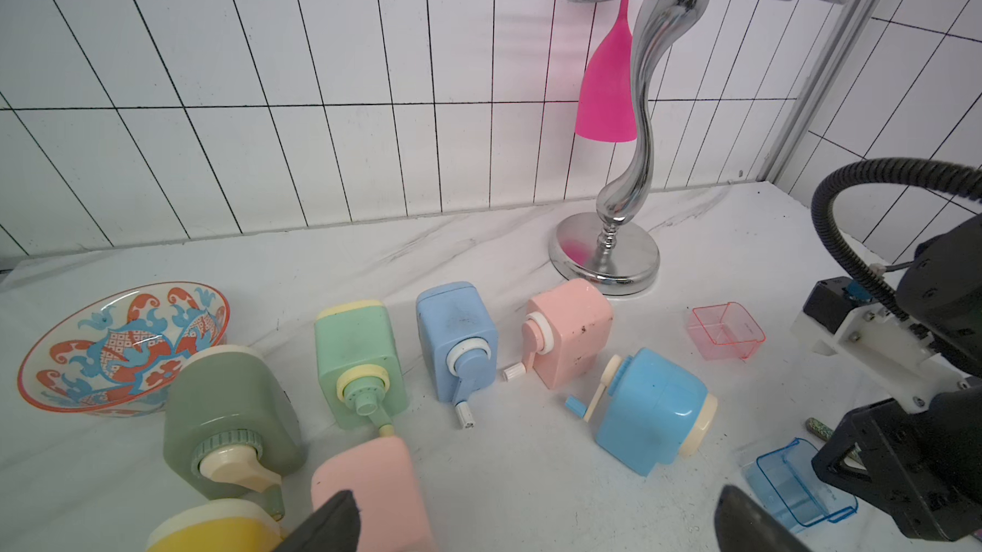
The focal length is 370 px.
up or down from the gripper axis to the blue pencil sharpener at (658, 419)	down
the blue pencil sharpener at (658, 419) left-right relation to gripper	right
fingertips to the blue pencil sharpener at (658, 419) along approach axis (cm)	12.8
